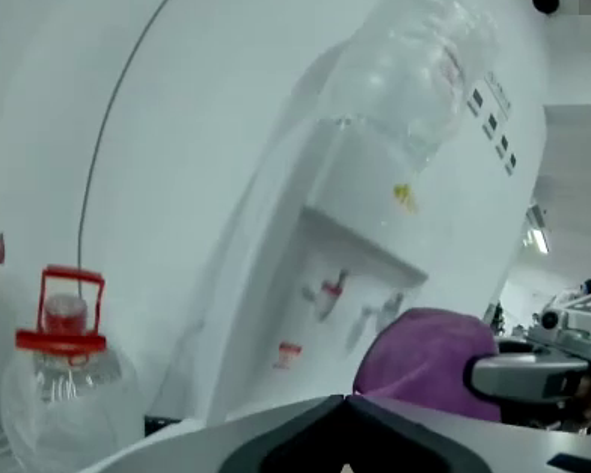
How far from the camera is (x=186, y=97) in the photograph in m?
0.425

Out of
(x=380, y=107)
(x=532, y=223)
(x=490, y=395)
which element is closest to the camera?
(x=490, y=395)

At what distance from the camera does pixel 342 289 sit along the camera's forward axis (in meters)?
0.305

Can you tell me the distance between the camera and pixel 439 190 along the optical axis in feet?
2.122

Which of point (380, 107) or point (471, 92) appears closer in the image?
point (380, 107)

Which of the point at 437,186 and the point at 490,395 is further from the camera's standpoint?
the point at 437,186

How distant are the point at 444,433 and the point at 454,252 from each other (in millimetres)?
867

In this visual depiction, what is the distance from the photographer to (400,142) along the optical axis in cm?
33.7

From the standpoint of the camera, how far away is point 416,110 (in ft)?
1.027

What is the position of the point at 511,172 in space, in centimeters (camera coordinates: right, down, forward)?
(98.9, -36.7, 79.6)

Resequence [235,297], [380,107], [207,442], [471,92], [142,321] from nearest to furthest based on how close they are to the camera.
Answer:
1. [207,442]
2. [235,297]
3. [380,107]
4. [142,321]
5. [471,92]

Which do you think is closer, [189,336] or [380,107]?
[380,107]

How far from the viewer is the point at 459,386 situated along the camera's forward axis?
0.098 meters

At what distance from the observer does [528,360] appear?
8.4 centimetres

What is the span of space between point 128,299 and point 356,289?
1.536 ft

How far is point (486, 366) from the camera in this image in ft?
0.311

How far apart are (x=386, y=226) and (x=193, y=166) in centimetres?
38.4

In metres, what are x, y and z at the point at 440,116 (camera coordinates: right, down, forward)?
(0.230, -0.214, 0.325)

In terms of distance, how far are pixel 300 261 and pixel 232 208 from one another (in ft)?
0.885

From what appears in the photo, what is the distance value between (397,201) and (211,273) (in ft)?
1.305

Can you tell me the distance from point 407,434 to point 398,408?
21mm

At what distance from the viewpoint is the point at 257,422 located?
0.227ft

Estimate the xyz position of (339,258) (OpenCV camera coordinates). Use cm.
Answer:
(5.7, 2.7, 28.8)
